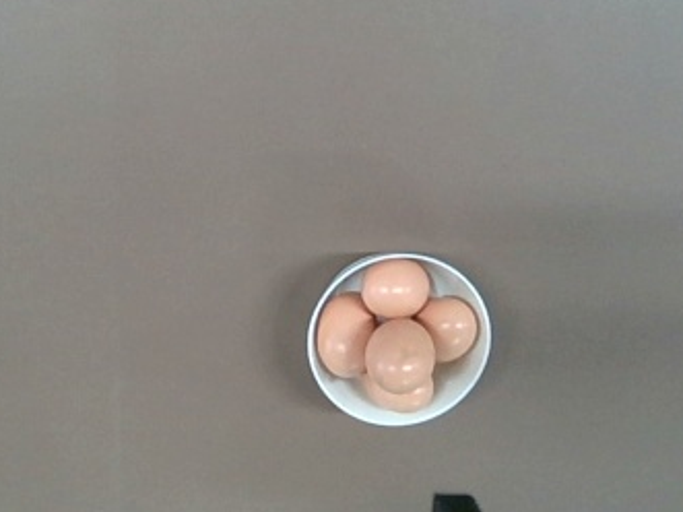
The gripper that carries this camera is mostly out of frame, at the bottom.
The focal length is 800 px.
from the fingertips, is the white bowl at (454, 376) under 52 cm away
a) No b) Yes
b
Is the topmost egg at (397, 288) to the gripper's left or to its right?
a) left b) right
b
How far is the brown egg at (450, 321) beyond where the jaws currently end, along the gripper axis?
a) 154.3 cm b) 34.2 cm c) 72.6 cm
b
Which way is the brown egg at (450, 321), left or right of the gripper jaws?
a) left b) right
b
Tell me the along-axis distance from the gripper's tips to the topmost egg at (397, 288).
a) 34.1 cm b) 17.6 cm
a
